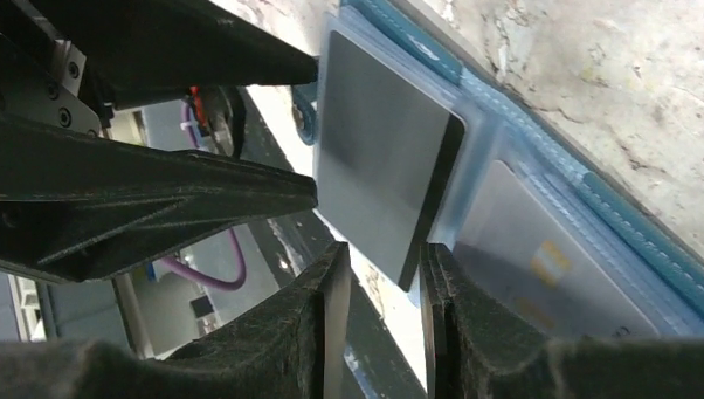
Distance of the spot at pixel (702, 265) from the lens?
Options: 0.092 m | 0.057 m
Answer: 0.092 m
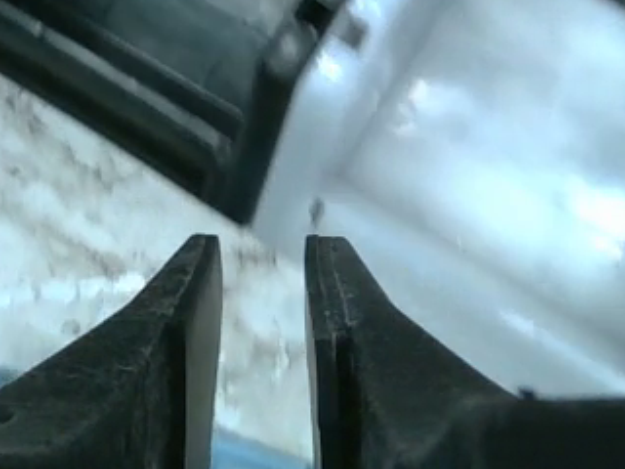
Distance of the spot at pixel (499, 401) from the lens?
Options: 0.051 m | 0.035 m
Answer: 0.035 m
